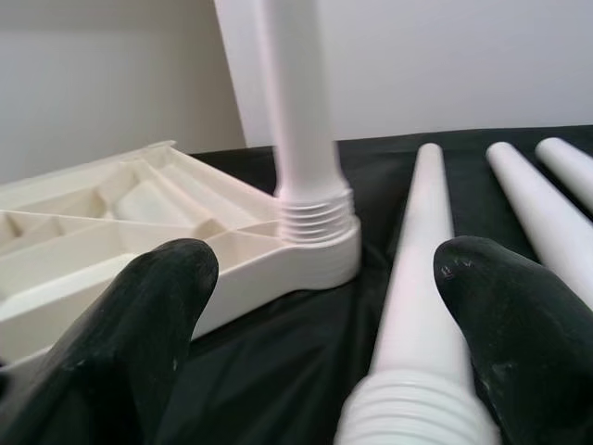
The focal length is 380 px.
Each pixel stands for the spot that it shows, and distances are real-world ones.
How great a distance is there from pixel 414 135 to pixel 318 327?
1.205ft

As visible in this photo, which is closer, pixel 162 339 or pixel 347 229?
pixel 162 339

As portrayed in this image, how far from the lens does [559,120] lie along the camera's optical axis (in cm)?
43.3

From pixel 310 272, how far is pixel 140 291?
183 millimetres

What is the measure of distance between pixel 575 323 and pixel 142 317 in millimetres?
73

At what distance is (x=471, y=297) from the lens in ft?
0.27

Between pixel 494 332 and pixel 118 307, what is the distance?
7.3cm

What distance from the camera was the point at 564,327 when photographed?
0.204ft

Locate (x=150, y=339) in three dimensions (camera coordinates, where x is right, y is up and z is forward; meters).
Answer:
(-0.025, -0.021, 0.064)

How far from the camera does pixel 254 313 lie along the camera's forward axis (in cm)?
24.0

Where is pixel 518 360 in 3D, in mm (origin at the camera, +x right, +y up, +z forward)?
(42, -27, 70)

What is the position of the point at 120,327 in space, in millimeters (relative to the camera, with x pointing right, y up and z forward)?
(-28, -18, 61)

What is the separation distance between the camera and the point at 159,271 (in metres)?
0.07

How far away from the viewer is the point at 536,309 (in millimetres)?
67

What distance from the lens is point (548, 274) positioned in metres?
0.07

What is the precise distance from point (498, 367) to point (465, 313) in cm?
1.4

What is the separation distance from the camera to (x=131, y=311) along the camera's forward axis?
0.211 ft

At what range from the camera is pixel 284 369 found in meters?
0.20

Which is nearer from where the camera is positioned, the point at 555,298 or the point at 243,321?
the point at 555,298

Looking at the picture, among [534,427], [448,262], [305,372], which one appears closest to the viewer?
[534,427]

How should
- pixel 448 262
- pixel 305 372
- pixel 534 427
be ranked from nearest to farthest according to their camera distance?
pixel 534 427 → pixel 448 262 → pixel 305 372
